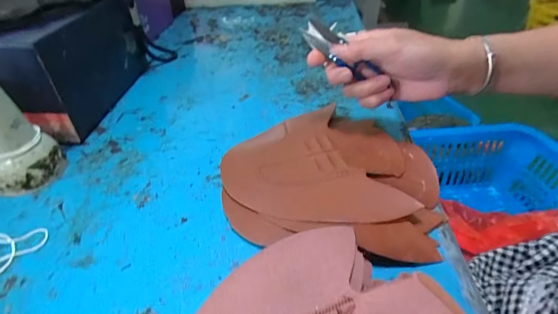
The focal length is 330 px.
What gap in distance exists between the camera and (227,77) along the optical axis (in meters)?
0.492

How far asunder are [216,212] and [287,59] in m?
0.328

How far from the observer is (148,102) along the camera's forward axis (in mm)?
444

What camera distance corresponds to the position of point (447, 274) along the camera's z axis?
0.248 m

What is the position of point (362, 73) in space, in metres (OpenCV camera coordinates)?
(0.087, -0.087, 0.348)

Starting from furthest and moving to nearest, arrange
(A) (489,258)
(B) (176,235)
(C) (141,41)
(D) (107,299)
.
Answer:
(C) (141,41), (A) (489,258), (B) (176,235), (D) (107,299)

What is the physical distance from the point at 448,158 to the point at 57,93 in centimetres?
82.2

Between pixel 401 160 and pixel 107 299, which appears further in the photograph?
pixel 401 160

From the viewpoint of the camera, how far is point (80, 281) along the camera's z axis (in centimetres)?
24.9

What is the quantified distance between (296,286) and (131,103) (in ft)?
1.170

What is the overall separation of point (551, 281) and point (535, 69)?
195mm

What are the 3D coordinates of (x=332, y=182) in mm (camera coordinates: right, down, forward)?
(48, 23, 298)

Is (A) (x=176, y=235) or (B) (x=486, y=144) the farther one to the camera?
(B) (x=486, y=144)

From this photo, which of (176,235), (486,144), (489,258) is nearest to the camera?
(176,235)

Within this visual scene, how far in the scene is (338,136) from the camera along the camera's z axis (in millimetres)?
356

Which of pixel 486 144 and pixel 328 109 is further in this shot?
pixel 486 144

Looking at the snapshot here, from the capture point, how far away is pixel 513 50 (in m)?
0.322

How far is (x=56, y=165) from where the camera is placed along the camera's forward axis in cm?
33.3

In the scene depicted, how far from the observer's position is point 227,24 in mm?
670

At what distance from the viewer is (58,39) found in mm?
340

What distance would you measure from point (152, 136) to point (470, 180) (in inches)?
31.79

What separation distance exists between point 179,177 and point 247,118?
0.119 m

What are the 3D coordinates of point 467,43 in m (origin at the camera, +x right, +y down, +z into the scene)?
(0.174, -0.105, 0.310)
